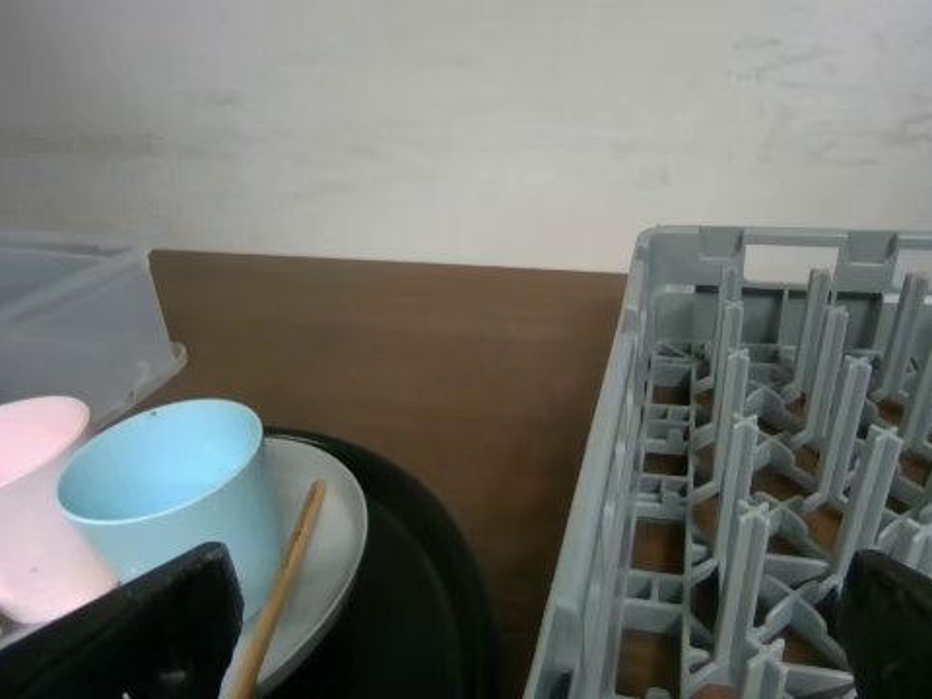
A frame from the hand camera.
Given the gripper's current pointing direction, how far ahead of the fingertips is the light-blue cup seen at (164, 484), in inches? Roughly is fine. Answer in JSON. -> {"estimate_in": 6}
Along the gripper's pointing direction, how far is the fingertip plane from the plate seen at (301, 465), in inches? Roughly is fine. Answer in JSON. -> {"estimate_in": 9}
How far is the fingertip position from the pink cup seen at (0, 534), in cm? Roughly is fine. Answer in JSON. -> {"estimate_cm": 27}
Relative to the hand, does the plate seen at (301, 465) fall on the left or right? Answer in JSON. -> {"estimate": "left"}
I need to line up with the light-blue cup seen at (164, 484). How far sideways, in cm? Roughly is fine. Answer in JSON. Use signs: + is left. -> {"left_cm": 17}
